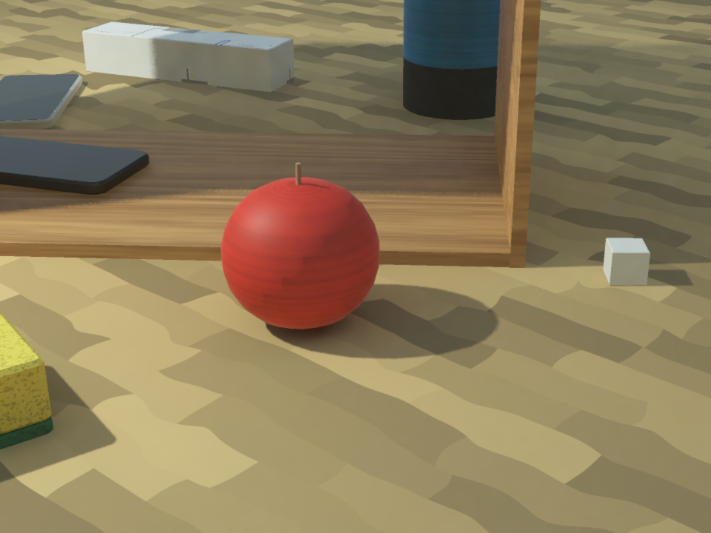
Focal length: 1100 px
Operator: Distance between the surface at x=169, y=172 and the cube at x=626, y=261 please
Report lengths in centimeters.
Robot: 30.8cm.
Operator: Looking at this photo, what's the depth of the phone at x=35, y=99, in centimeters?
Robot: 88.7cm.
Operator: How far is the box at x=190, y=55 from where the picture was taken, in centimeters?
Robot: 95.0cm.
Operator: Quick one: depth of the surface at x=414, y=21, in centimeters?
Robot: 84.3cm.
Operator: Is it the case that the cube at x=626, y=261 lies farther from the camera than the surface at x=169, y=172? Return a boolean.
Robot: False
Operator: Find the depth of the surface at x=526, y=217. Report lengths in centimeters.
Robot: 58.7cm.
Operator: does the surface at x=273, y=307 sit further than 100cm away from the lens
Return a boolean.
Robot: False
